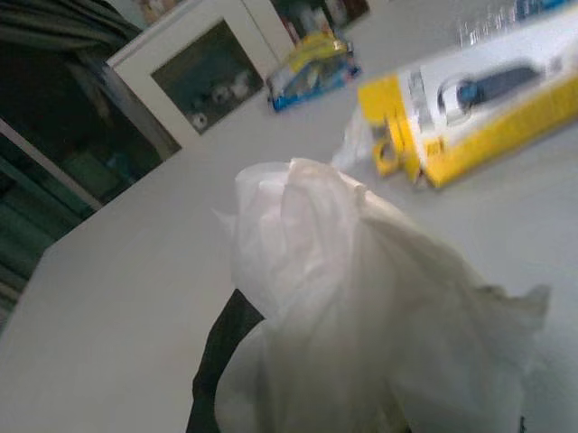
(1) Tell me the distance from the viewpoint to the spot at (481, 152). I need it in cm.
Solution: 24.2 centimetres
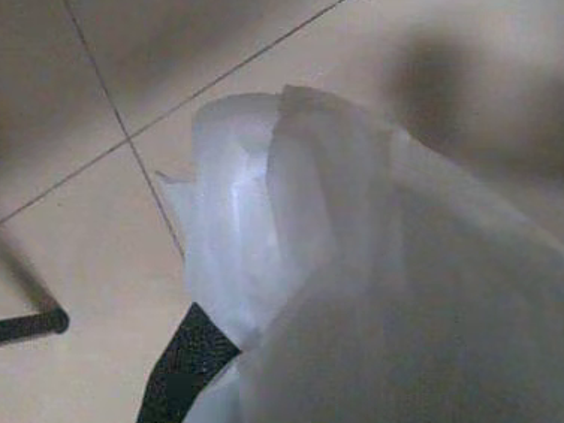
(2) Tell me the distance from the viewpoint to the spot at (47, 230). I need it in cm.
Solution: 70.9 centimetres
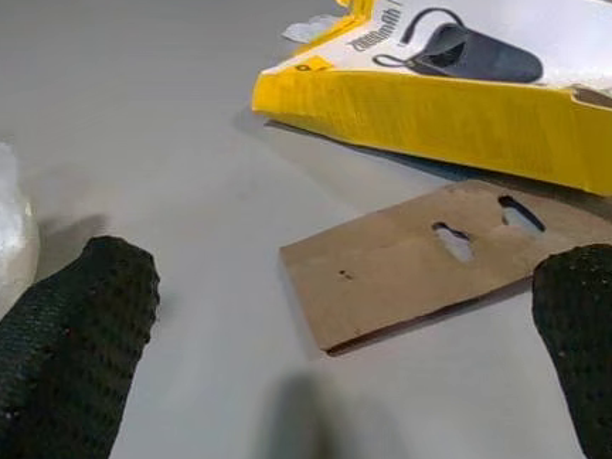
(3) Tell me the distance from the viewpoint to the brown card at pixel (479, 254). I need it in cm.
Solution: 16.8 centimetres
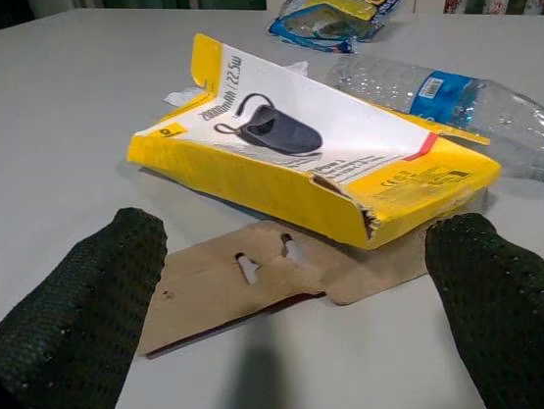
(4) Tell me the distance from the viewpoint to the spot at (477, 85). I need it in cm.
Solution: 22.1 centimetres
